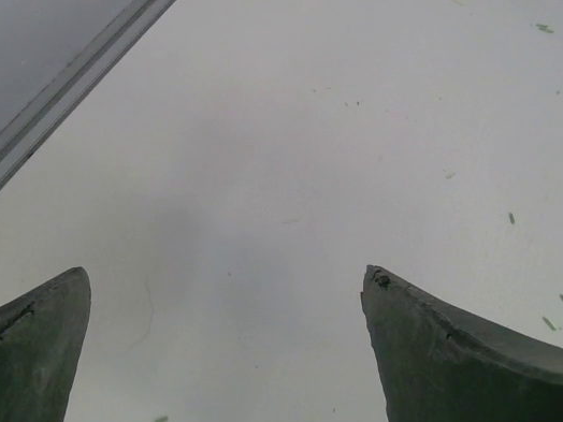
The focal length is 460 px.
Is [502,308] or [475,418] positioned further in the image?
[502,308]

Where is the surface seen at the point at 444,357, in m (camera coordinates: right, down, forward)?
(0.033, 0.030, 0.097)

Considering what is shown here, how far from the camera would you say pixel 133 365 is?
220 mm

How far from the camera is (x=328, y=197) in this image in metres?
0.295

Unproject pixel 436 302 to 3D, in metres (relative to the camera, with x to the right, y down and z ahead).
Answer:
(0.037, 0.022, 0.116)

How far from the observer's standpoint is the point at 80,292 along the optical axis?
5.25 inches

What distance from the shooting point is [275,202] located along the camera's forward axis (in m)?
0.286

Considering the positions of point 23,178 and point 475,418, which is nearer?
point 475,418

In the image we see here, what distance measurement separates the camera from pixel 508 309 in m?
0.276

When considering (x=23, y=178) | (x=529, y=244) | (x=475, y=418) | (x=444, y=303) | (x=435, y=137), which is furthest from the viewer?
(x=435, y=137)

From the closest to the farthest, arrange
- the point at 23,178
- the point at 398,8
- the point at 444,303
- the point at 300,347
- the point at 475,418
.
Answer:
the point at 475,418, the point at 444,303, the point at 300,347, the point at 23,178, the point at 398,8

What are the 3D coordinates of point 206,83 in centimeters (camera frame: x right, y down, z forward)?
(-5.4, -9.1, 32.8)

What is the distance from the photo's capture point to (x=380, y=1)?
1.355 ft

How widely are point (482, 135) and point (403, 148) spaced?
0.210ft

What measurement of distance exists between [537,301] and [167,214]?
221mm

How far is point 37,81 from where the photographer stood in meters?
0.325

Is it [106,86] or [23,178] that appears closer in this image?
[23,178]

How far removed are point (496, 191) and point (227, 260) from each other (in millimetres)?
187

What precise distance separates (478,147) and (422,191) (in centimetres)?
6.3

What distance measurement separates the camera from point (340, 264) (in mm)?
271

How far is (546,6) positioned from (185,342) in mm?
437

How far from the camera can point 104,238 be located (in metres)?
0.252

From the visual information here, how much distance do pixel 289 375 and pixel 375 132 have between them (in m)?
0.179
